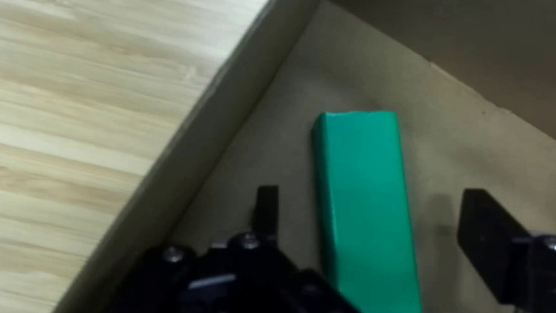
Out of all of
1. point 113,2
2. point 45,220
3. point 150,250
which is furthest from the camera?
point 113,2

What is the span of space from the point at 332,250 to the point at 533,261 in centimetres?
6.0

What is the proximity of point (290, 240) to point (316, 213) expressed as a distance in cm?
1.3

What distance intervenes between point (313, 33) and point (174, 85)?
0.057 metres

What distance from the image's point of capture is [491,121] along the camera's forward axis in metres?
0.186

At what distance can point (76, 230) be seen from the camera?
0.518 ft

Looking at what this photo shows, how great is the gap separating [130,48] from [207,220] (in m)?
0.070

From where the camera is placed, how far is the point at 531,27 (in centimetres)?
15.7

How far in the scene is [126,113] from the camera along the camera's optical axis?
0.169 metres

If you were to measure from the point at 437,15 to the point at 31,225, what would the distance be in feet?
0.518

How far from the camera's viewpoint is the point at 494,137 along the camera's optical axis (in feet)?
0.606

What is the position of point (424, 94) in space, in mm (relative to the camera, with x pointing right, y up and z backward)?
(58, 25, -184)

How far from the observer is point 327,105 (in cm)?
17.7

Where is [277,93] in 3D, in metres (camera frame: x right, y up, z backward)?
(0.000, 0.024, -0.176)

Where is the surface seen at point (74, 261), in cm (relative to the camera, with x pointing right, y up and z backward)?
(-6.6, -3.4, -15.6)

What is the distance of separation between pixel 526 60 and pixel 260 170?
0.104 m

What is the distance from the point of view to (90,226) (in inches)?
6.25

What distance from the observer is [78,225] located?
0.520 feet

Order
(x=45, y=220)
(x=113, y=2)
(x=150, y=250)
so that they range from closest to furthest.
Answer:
1. (x=150, y=250)
2. (x=45, y=220)
3. (x=113, y=2)

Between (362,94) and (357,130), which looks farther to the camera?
(362,94)

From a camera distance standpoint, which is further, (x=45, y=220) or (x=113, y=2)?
(x=113, y=2)

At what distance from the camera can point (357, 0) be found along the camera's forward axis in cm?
18.1
